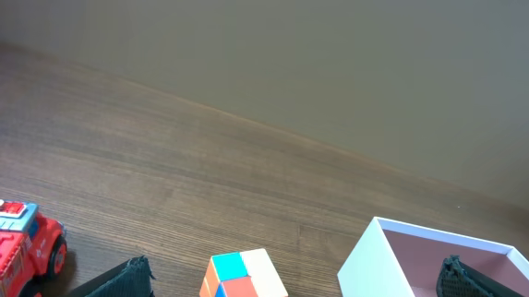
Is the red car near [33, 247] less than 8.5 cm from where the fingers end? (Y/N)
N

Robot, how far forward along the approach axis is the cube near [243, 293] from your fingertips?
around 8.3 cm

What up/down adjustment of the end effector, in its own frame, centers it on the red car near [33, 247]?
down by 5.9 cm

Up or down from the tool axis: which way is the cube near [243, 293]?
down

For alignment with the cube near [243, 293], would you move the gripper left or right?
left

